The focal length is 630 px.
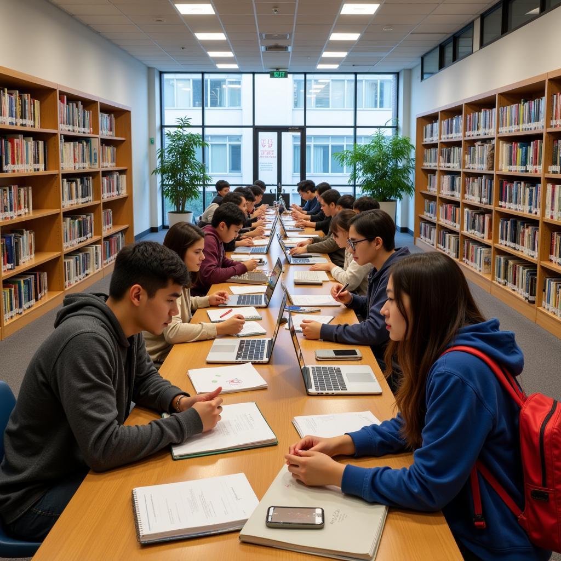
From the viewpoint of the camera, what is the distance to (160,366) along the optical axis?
2402mm

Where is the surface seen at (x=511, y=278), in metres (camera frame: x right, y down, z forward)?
(2.27, -0.02, 6.15)

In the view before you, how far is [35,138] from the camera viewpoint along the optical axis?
233 inches

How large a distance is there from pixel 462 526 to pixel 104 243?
23.3 feet

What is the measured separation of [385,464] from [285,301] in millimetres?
915

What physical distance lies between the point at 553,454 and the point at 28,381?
4.05 ft

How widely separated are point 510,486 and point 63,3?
23.5 feet

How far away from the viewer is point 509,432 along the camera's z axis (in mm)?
1323

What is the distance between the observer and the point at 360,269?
3717mm

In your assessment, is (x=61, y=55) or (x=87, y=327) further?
(x=61, y=55)

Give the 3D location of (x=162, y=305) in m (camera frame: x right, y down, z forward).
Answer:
(-0.33, 0.07, 1.75)

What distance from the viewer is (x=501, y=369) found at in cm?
134

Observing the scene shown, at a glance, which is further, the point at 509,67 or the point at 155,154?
the point at 155,154

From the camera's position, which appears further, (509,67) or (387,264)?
(509,67)

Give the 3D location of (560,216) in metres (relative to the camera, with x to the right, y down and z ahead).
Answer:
(2.25, -0.51, 5.02)

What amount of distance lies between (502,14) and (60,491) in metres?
7.09

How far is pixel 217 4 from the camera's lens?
6.99m

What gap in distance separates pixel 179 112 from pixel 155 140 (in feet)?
2.49

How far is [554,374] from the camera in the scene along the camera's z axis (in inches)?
165

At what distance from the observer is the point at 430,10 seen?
729 cm

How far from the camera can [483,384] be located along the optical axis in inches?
50.9

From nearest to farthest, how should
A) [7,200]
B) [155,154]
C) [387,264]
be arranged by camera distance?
1. [387,264]
2. [7,200]
3. [155,154]

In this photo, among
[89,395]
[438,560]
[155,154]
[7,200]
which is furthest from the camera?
[155,154]
